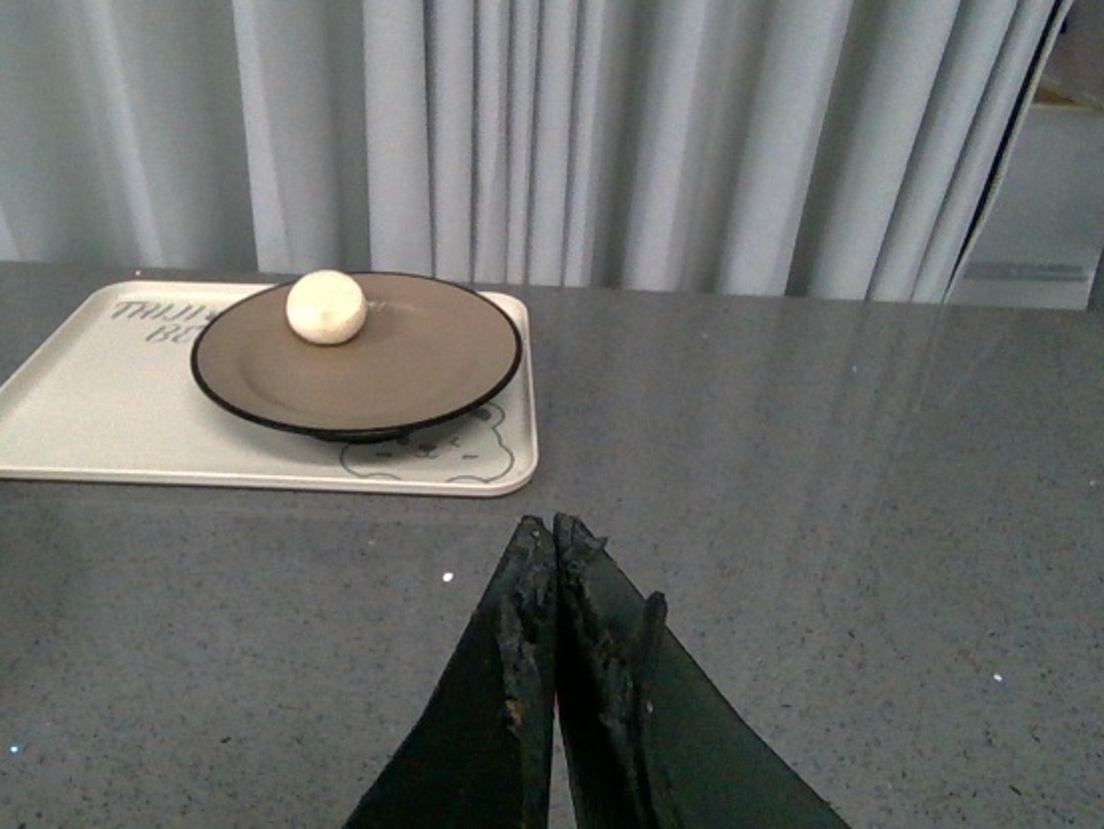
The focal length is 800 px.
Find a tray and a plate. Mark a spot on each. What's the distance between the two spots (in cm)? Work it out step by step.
Tray: at (102, 408), depth ≈ 56.0 cm
Plate: at (436, 350), depth ≈ 59.6 cm
Offset in the image plane ≈ 23.8 cm
Depth offset = 59.6 − 56.0 = 3.6 cm
Distance = √(offset in the image plane² + depth offset²) = √(23.8² + 3.6²) = 24.1 cm
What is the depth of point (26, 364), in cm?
58.4
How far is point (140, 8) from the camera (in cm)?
64.2
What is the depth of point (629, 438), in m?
0.541
